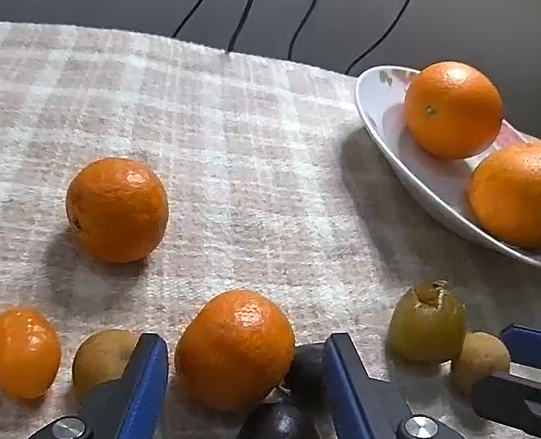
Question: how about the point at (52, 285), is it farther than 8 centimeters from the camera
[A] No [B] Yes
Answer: B

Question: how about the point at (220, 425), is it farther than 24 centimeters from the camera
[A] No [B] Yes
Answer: A

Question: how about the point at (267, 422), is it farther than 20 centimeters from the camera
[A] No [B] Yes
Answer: A

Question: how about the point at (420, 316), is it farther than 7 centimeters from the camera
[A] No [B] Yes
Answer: B

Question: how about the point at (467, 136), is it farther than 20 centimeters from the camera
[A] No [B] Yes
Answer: B

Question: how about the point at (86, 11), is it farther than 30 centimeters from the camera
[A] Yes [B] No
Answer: A

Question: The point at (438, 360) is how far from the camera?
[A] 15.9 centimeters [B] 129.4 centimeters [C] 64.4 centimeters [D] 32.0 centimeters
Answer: A

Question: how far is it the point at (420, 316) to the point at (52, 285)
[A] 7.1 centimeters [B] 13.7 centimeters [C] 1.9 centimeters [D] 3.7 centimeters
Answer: B

